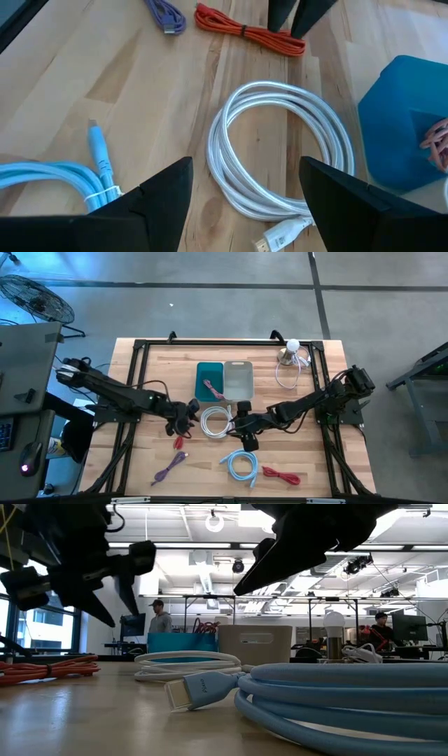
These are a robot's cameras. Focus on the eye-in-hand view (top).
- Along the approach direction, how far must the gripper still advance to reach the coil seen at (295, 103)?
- 16 centimeters.
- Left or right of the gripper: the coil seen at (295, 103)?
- From what I can see, right.
